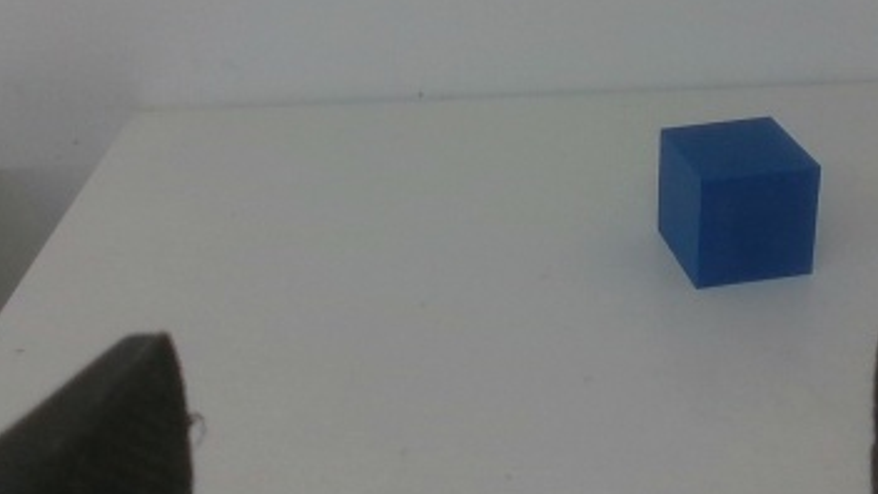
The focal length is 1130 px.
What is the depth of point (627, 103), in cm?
63.8
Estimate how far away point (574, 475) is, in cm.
37.2
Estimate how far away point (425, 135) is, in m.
0.610
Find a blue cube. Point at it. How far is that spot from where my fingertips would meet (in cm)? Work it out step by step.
Where the fingertips would meet: at (540, 409), depth ≈ 11.9 cm
Blue cube: at (739, 175), depth ≈ 44.4 cm
Ahead = object depth - fingertip depth = 44.4 - 11.9 = 32.5 cm
Right of the fingertips ≈ 8.9 cm
Down from the fingertips ≈ -0.7 cm
Straight-line distance = sqrt(ahead^2 + right^2 + down^2) = sqrt(32.5^2 + 8.9^2 + (-0.7)^2) = 33.7 cm
